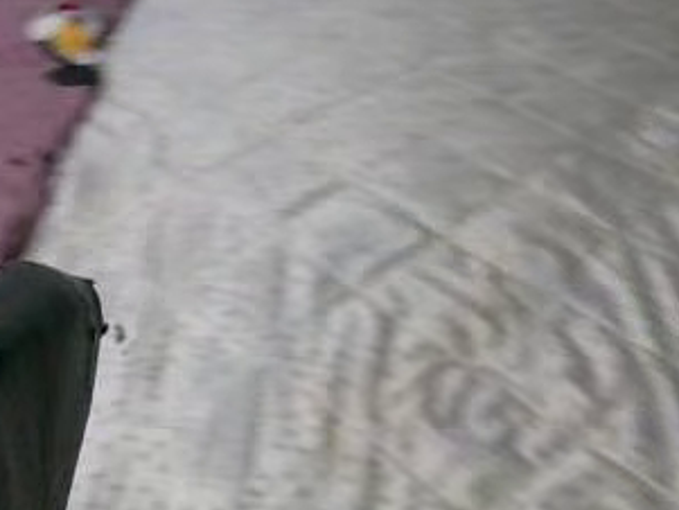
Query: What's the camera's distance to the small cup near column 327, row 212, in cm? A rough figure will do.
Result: No small cup in this image
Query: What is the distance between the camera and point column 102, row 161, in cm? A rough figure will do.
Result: 78 cm
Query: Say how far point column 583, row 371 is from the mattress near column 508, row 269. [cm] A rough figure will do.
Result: 11 cm
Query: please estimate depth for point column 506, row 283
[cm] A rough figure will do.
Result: 67 cm
